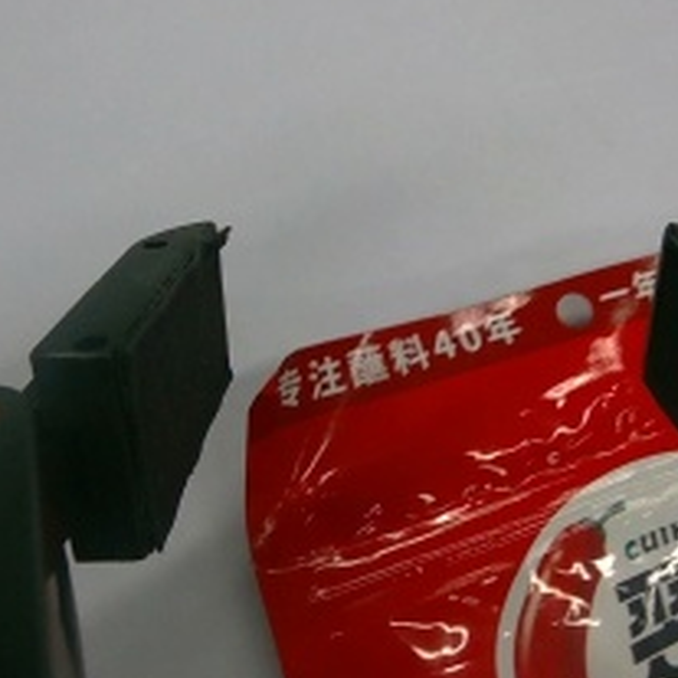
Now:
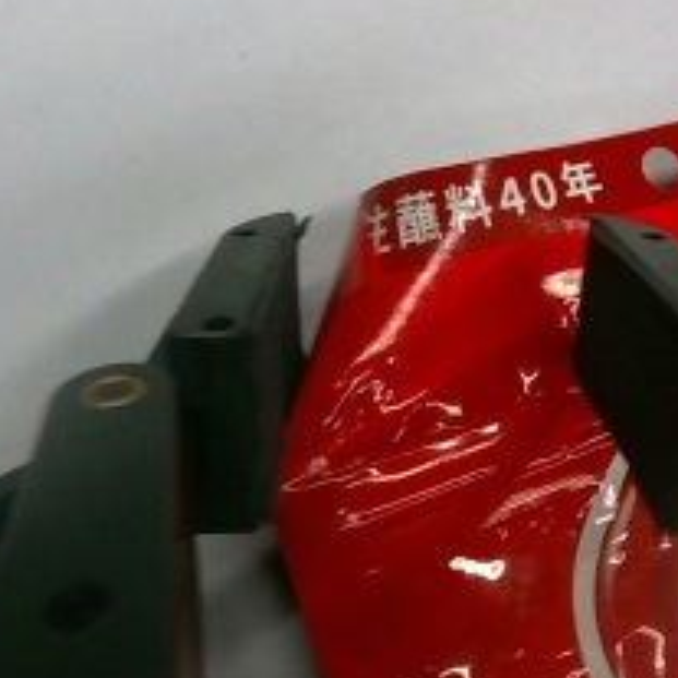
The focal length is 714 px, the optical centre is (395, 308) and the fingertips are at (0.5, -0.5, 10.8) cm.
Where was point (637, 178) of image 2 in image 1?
[552, 320]
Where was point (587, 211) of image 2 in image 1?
[507, 351]
